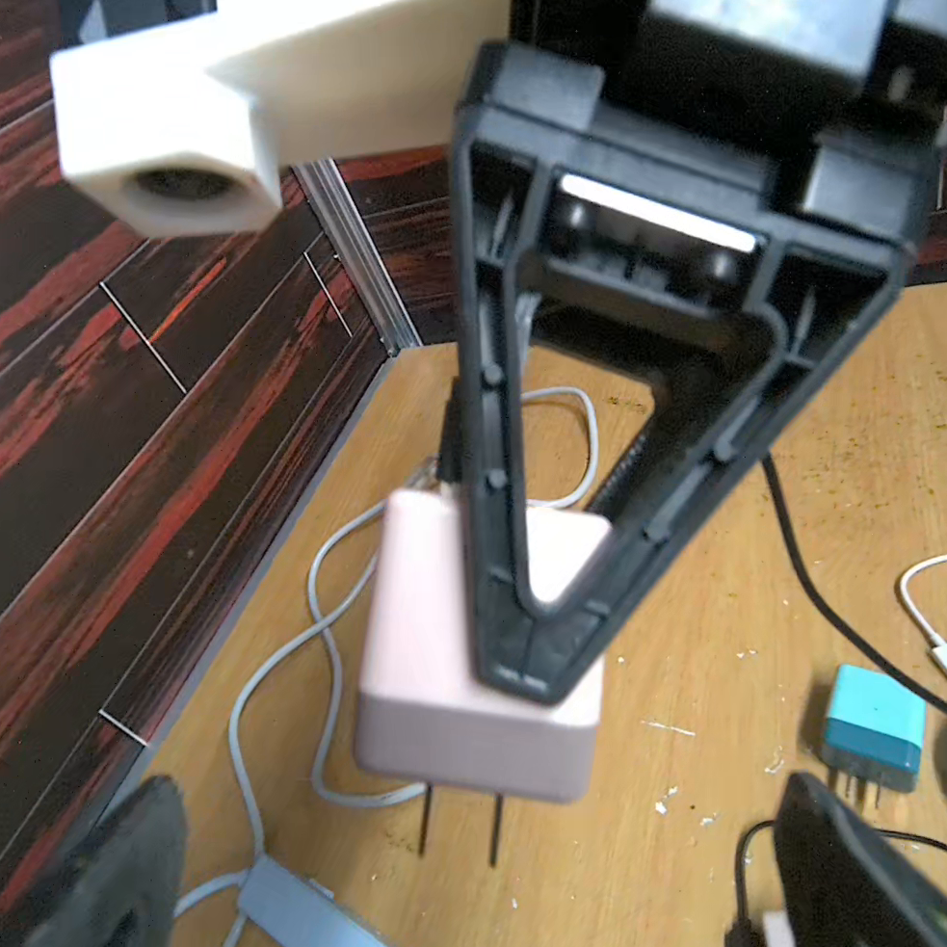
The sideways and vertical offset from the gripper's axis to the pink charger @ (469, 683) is 1 millimeter right and 9 millimeters up.
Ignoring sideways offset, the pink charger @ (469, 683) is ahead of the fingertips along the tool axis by 13 millimeters.
